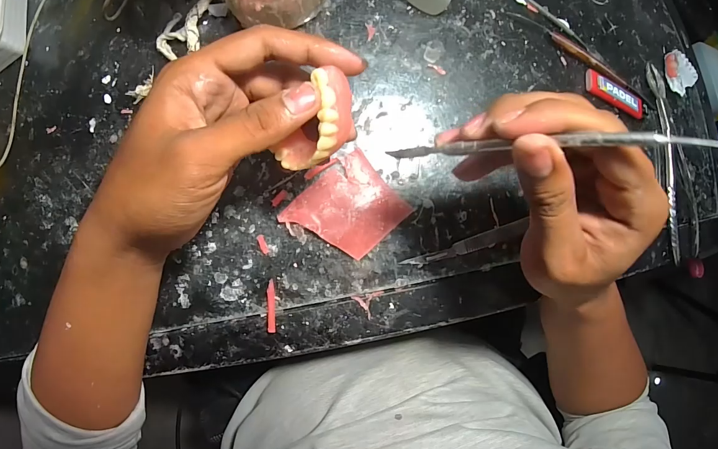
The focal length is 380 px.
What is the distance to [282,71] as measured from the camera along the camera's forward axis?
0.19 meters

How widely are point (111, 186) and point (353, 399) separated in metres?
0.24

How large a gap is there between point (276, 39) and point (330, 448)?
288 millimetres

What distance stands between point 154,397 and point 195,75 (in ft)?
3.56

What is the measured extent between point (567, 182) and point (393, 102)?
15.4 cm

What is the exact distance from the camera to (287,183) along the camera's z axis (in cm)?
25.8

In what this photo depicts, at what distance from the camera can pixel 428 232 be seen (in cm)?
26.9

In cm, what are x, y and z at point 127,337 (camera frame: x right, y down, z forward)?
(-14.3, 6.7, 19.8)

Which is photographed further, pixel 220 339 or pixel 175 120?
pixel 220 339

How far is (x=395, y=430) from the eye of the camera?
272mm

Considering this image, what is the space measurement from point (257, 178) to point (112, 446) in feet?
0.73

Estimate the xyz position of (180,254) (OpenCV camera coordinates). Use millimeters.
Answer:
(-127, 19, 253)

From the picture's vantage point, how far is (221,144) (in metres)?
0.15

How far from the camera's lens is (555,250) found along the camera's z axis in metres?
0.15

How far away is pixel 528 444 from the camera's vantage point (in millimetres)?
237

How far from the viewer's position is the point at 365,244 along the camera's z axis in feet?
0.86

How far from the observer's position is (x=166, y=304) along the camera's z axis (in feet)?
0.82

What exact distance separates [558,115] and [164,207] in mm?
164

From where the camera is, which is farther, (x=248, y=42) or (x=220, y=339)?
(x=220, y=339)

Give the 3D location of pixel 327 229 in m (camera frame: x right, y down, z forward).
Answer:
(-0.021, 0.003, 0.257)
